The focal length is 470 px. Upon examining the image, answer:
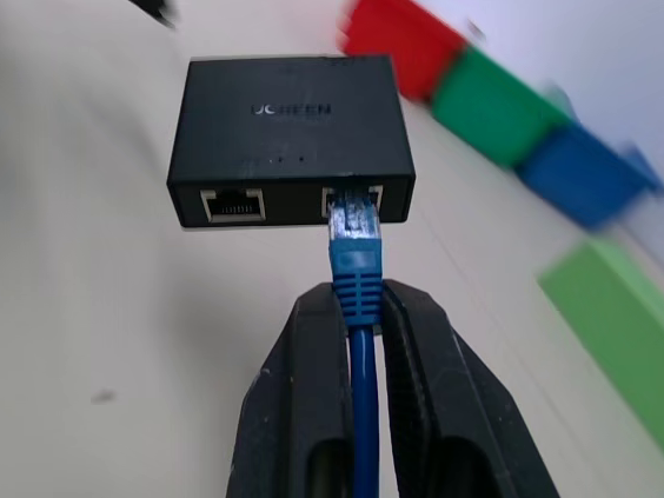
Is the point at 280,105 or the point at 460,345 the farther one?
the point at 280,105

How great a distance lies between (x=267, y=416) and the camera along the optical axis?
6.4 cm

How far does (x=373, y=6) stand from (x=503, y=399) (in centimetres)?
48.2

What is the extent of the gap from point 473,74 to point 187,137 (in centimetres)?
44.1

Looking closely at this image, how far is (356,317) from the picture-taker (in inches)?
3.71

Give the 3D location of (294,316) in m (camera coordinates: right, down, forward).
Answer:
(-0.007, 0.012, 0.082)

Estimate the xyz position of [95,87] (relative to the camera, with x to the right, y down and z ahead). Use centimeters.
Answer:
(-12.6, -8.6, 24.1)

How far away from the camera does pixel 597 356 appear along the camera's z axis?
13.20 inches

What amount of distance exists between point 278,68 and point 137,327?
104 millimetres

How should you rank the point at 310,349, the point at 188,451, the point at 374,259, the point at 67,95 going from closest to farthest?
1. the point at 310,349
2. the point at 374,259
3. the point at 188,451
4. the point at 67,95

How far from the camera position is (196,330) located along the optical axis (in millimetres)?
176

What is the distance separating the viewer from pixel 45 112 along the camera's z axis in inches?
8.32

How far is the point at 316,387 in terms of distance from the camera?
0.211 feet

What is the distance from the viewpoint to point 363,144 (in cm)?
11.2

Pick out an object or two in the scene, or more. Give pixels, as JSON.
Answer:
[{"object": "blue Ethernet cable", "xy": [356, 252]}]

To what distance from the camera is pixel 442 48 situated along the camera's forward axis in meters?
0.487

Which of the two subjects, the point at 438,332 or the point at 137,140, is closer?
the point at 438,332

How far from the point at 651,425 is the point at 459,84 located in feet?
1.145
